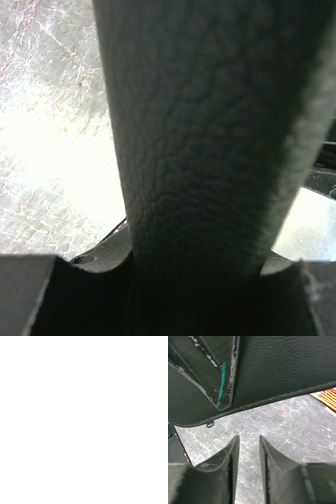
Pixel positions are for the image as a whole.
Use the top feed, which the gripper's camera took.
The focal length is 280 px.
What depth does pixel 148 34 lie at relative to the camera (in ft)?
0.15

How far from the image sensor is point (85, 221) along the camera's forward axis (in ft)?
1.33

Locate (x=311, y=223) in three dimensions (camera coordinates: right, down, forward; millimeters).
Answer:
(308, 120, 570)

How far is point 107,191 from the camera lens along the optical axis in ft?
1.32

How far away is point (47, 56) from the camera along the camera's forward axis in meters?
0.33

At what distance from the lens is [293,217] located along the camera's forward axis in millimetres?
544

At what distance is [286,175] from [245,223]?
0.01 m

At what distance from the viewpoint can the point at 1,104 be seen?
32.8cm

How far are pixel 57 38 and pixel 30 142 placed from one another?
0.418 ft

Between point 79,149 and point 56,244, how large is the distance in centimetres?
14.4

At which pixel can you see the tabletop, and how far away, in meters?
(35, 140), 0.351 meters

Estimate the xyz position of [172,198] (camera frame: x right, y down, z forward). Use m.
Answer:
(0.001, 0.007, 0.064)

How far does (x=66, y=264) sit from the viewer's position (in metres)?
0.03

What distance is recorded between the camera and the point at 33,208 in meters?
0.38

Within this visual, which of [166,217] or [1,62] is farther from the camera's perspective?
[1,62]

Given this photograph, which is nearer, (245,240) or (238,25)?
(238,25)

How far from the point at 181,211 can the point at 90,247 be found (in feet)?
1.29

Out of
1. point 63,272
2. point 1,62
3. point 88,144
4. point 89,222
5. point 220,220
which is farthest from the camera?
point 89,222
